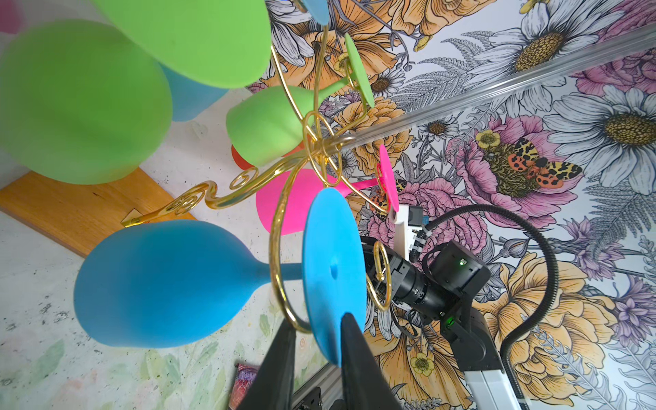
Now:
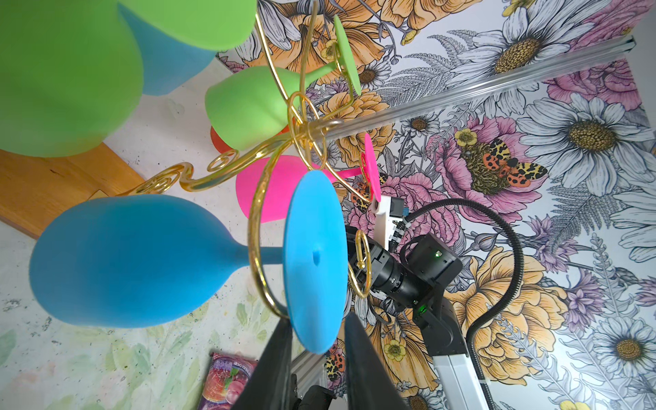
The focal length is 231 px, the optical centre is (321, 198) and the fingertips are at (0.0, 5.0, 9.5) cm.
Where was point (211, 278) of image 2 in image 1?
[235, 296]
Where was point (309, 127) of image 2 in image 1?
[323, 144]
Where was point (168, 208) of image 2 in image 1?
[194, 232]
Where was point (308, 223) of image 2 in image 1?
[324, 239]
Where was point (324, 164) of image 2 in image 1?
[339, 178]
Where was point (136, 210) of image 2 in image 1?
[166, 235]
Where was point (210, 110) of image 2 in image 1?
[231, 130]
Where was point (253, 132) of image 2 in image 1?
[271, 149]
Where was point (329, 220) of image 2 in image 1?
[344, 235]
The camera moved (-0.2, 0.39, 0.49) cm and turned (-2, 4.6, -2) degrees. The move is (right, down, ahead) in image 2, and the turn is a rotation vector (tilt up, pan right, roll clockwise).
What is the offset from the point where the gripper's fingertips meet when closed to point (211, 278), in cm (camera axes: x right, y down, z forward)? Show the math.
In image 1: (235, 296)
Lens distortion: small
Corrected for the turn = (235, 296) rotated by (2, -4.6, 2) degrees = (211, 286)
Shift in y = 286 - 278 = 8 px, too small to triangulate
Depth by eye ≈ 12.6 cm
Right of the camera ≈ -6.0 cm
Down from the camera ≈ 4.1 cm
Offset = (right, down, depth) - fingertips = (-6.0, 4.1, 12.6) - (0.0, 5.0, 9.5) = (-6.0, -0.9, 3.1) cm
Is that point where the fingertips would close? no
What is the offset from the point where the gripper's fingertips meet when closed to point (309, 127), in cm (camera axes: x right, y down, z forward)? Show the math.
In image 1: (323, 144)
Lens distortion: small
Corrected for the turn = (323, 144) rotated by (2, -4.6, 2) degrees = (306, 135)
Shift in y = 135 - 127 = 8 px, too small to triangulate
Depth by eye ≈ 17.0 cm
Right of the camera ≈ -0.9 cm
Down from the camera ≈ -4.9 cm
Offset = (right, down, depth) - fingertips = (-0.9, -4.9, 17.0) - (0.0, 5.0, 9.5) = (-0.9, -9.9, 7.5) cm
Is that point where the fingertips would close? no
